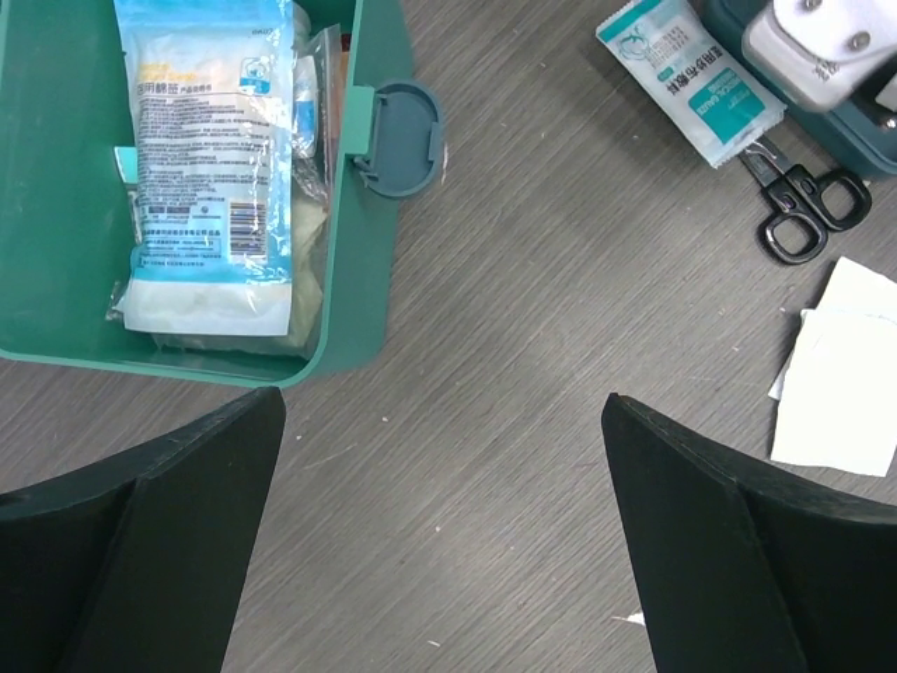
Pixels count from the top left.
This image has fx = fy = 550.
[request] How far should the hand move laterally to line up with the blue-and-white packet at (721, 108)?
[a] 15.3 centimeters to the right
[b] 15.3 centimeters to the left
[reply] a
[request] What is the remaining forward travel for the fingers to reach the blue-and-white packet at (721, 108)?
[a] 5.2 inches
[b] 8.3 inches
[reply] b
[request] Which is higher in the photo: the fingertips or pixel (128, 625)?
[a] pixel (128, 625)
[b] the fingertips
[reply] b
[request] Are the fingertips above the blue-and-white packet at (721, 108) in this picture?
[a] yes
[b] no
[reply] b
